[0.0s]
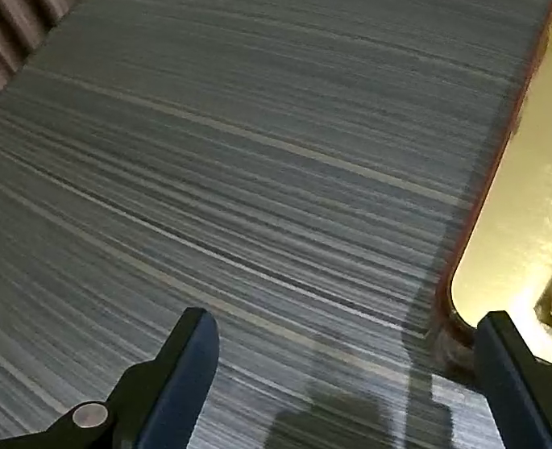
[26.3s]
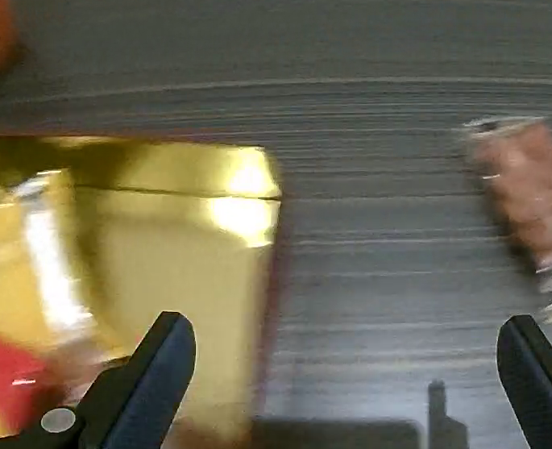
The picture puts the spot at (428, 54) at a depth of 263 millimeters.
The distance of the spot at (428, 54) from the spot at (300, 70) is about 75 millimeters.
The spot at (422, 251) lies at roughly 211 millimeters from the camera.
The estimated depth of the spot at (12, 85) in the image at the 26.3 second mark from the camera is 303 millimeters.
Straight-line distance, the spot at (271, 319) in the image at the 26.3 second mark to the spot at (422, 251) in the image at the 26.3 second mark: 72 millimeters.
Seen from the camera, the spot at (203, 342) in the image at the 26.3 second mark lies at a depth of 204 millimeters.
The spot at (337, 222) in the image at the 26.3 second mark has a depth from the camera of 225 millimeters.
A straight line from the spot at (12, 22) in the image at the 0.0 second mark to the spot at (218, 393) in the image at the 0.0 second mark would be 838 millimeters long.
